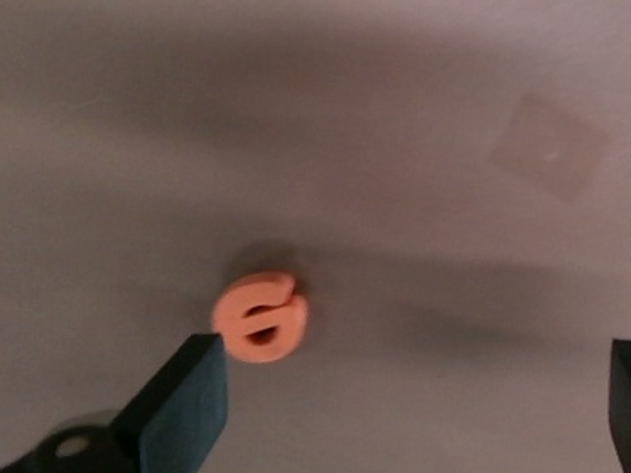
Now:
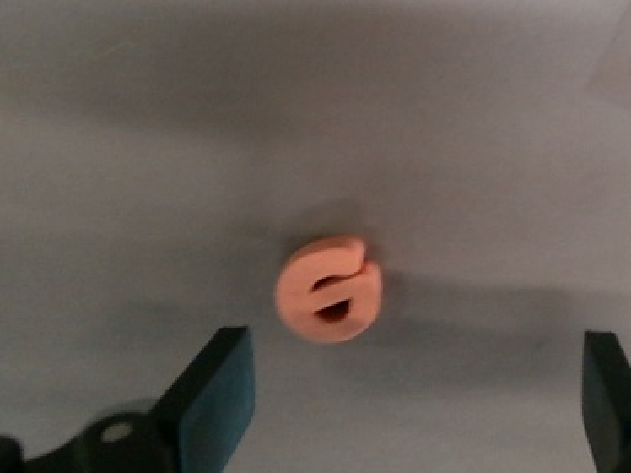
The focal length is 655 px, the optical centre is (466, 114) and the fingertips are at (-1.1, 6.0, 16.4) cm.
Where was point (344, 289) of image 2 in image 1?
[272, 317]
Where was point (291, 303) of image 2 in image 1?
[226, 326]
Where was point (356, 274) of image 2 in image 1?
[283, 305]
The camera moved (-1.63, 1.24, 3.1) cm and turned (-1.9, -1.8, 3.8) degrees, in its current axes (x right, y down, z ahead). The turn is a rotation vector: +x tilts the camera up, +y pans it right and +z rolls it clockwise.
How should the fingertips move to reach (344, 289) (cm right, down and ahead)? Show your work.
Same point in image 1: (272, 317)
Lens distortion: small
With the camera's turn undone = (272, 317) rotated by (1.9, 1.8, -3.8) degrees = (309, 303)
Shift in x = 309 − 344 = -35 px
Pixels from centre = 309 − 466 = -157 px
Depth = (focal length × move right − pixels from centre × move ahead) ÷ shift = (655 × (-1.63) − (-157) × 3.1) ÷ (-35) = (-1067.65 − (-486.7)) ÷ (-35) = -580.95 ÷ (-35) = 16.6 cm
Right of the camera = (x − centre x) × depth ÷ focal length = (344 − 466) × 16.6 ÷ 655 = -3.1 cm
Down from the camera = (y − centre y) × depth ÷ focal length = (289 − 114) × 16.6 ÷ 655 = 4.4 cm
From the fingertips = (right, down, depth) − fingertips = (-3.1, 4.4, 16.6) − (-1.1, 6.0, 16.4) = (-2.0, -1.6, 0.2) cm
Between the fingers? maybe
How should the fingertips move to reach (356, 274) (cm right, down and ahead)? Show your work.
Same point in image 1: (283, 305)
Lens distortion: small
With the camera's turn undone = (283, 305) rotated by (1.9, 1.8, -3.8) degrees = (319, 291)
Shift in x = 319 − 356 = -37 px
Pixels from centre = 319 − 466 = -147 px
Depth = (focal length × move right − pixels from centre × move ahead) ÷ shift = (655 × (-1.63) − (-147) × 3.1) ÷ (-37) = (-1067.65 − (-455.7)) ÷ (-37) = -611.95 ÷ (-37) = 16.5 cm
Right of the camera = (x − centre x) × depth ÷ focal length = (356 − 466) × 16.5 ÷ 655 = -2.8 cm
Down from the camera = (y − centre y) × depth ÷ focal length = (274 − 114) × 16.5 ÷ 655 = 4.0 cm
From the fingertips = (right, down, depth) − fingertips = (-2.8, 4.0, 16.5) − (-1.1, 6.0, 16.4) = (-1.7, -2.0, 0.1) cm
Between the fingers? no
